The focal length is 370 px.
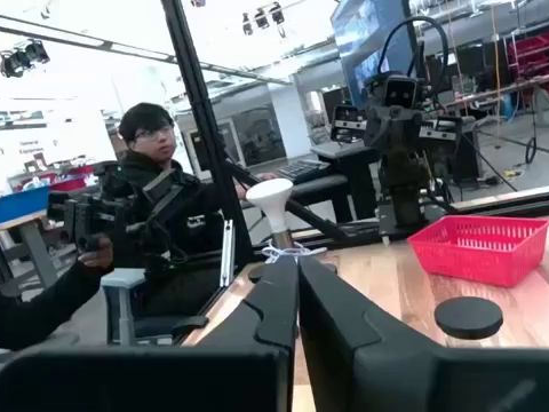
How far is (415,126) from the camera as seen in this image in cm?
53.5

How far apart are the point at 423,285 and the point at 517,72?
4.82 m

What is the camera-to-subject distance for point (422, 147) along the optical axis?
552 millimetres

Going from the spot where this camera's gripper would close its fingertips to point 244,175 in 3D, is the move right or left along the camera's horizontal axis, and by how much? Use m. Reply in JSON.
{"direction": "left", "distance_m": 0.074}

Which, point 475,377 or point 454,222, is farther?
point 454,222

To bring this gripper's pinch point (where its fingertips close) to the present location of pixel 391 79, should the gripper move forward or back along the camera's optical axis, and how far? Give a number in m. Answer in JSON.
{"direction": "forward", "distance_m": 0.466}

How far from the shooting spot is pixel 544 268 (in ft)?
1.64

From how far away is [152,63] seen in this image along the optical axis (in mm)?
4108

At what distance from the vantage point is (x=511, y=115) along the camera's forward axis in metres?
4.53

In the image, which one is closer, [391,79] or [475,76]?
[391,79]

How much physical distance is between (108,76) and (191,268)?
12.529 feet

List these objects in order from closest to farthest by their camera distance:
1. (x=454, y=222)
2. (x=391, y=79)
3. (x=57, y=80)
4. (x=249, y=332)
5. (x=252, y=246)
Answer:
(x=249, y=332) < (x=391, y=79) < (x=454, y=222) < (x=252, y=246) < (x=57, y=80)

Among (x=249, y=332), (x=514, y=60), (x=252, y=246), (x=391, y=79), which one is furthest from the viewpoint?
(x=514, y=60)

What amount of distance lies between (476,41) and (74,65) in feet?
14.12

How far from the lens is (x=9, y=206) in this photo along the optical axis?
2.05 m

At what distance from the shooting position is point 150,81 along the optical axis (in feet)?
13.54

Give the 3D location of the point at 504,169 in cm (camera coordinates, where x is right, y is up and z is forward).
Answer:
(235.5, 36.8, 388.6)

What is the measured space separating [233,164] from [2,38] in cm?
405.3

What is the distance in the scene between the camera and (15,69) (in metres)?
3.63

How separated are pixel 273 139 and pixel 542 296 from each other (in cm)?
389.2

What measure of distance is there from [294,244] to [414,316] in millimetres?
360

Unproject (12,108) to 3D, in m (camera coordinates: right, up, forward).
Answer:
(-2.689, 1.002, 3.698)

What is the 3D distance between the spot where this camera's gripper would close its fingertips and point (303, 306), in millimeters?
19

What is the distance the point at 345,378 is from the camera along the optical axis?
2.52 inches

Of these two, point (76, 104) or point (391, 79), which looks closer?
point (391, 79)

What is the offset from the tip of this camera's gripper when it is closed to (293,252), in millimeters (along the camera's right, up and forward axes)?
(29, -71, 622)

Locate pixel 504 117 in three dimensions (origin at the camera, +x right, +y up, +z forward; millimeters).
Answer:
(2771, 1068, 4575)
